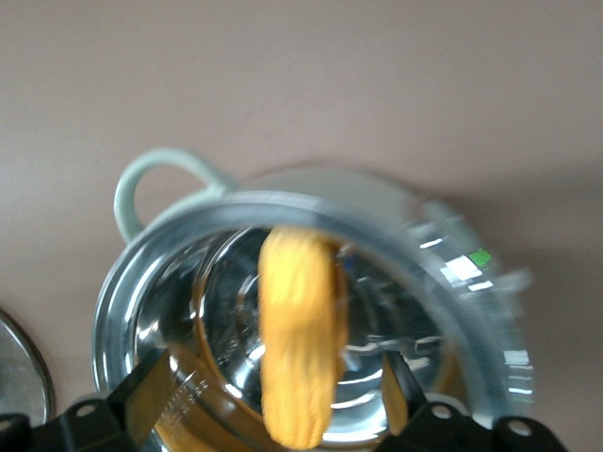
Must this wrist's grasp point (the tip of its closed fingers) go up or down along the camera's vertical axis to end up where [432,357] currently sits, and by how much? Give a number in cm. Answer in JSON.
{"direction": "down", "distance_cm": 2.3}

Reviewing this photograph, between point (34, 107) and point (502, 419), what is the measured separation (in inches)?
17.14

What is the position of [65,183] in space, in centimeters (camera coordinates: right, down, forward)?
(-23.6, -4.4, 35.8)

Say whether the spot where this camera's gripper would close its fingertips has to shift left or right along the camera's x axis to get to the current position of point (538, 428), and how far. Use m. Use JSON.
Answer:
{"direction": "right", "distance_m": 0.072}

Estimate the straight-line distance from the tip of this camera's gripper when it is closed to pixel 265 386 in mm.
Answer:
69

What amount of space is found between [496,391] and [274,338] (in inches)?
4.61

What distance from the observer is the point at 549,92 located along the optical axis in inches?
9.43

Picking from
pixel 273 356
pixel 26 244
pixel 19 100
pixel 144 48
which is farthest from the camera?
pixel 26 244

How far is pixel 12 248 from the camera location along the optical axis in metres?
0.40

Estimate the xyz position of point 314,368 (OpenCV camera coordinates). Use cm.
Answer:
(0.6, 8.2, 21.0)

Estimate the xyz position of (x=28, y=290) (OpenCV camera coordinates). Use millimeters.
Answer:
(-309, 71, 406)

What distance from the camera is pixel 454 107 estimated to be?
0.840ft

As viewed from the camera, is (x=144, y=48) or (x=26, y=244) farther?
(x=26, y=244)

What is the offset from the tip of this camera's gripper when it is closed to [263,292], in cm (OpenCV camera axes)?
(-1.3, -2.2, 4.9)

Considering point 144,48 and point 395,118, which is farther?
point 144,48

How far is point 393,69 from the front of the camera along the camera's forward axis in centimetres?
26.1

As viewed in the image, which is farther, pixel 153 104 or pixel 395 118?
pixel 153 104

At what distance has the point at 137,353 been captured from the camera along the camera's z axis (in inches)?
8.58

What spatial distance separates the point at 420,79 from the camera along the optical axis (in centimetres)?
25.8

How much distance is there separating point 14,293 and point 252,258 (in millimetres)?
341

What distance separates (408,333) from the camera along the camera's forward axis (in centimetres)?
24.0

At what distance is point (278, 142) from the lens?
0.29 metres

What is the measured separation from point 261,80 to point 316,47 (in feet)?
0.16

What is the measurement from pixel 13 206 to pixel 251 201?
0.35m

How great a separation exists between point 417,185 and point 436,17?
11.5cm

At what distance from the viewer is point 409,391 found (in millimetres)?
118

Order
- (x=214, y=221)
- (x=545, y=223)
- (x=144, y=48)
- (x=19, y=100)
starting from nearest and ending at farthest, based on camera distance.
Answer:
(x=214, y=221)
(x=545, y=223)
(x=144, y=48)
(x=19, y=100)
